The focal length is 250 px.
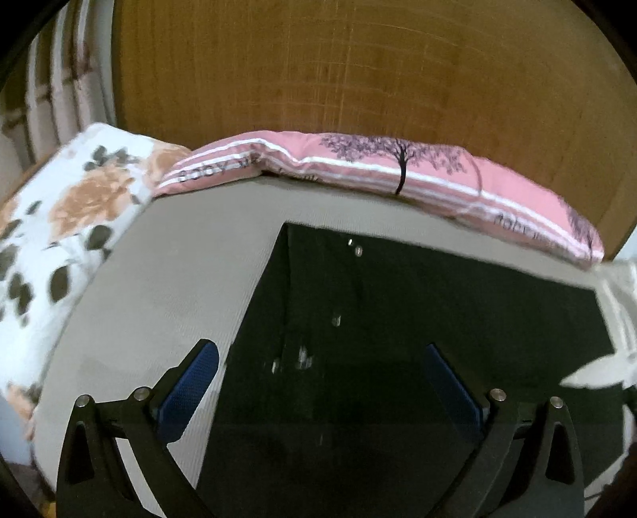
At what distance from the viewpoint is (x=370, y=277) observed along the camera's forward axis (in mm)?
262

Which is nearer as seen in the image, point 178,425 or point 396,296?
point 178,425

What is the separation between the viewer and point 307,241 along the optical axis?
0.915 feet

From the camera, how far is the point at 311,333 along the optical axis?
20.8 cm

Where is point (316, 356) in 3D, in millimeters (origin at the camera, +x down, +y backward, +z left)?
(71, -194, 2)

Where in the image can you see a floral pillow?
(60, 223)

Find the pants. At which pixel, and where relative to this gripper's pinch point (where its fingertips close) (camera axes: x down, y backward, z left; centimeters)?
(399, 319), offset (1.3, -9.7, -7.8)

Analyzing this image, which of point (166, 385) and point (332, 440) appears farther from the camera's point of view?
point (332, 440)

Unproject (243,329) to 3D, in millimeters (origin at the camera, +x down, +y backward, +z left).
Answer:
(53, -210, 68)

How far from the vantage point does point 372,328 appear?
0.218 m

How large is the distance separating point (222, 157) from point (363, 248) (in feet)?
0.867

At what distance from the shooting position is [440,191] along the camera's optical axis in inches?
13.42

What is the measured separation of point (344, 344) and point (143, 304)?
0.218 meters

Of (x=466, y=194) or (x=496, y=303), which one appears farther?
(x=466, y=194)

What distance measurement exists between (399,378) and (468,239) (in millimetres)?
278

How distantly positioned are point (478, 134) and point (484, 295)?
0.381 meters

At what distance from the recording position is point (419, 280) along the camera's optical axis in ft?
0.884

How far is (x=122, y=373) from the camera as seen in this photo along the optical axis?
0.540 ft

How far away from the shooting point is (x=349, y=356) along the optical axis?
0.645 ft

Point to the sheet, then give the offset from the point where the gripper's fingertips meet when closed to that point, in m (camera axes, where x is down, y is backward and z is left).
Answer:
(160, 279), offset (-0.024, -0.113, 0.186)
